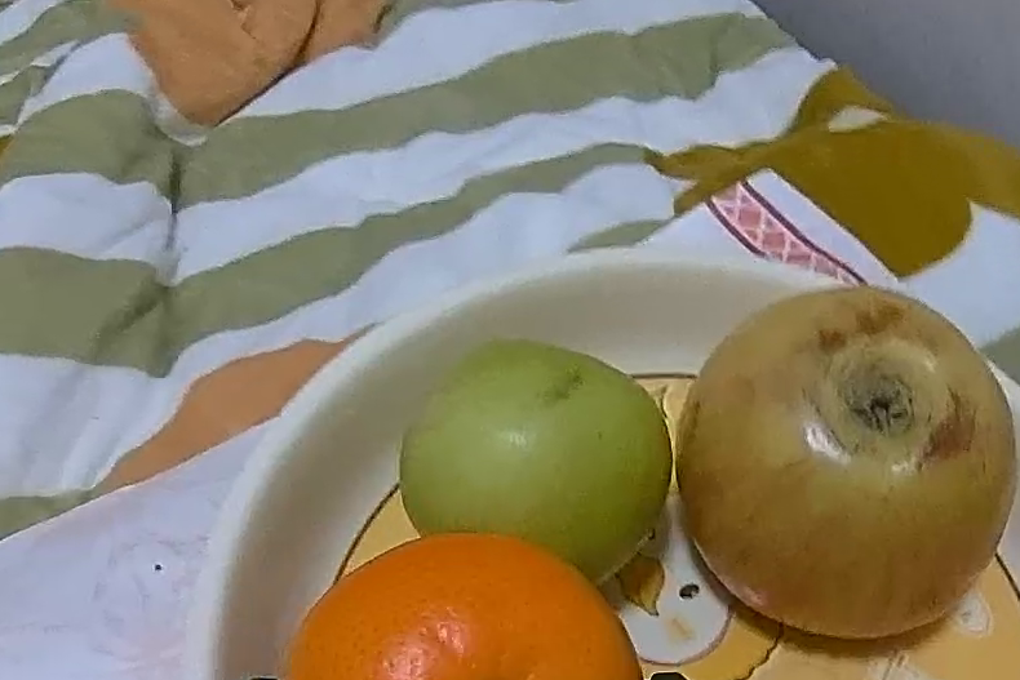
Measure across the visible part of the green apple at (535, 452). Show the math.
Real size: about 5.0 cm
Endpoints: (416, 420), (668, 488)
Size in pixels = sqrt((668 - 416)^2 + (488 - 420)^2) = 261 px
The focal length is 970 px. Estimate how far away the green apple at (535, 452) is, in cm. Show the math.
Depth = focal length * real size / size in pixels = 970 * 5.0 / 261 = 18.6 cm
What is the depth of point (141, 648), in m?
0.202
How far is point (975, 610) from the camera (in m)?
0.199
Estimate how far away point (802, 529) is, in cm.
16.7
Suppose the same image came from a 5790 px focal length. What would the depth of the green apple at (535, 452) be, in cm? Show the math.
Depth = focal length * real size / size in pixels = 5790 * 5.0 / 261 = 110.9 cm
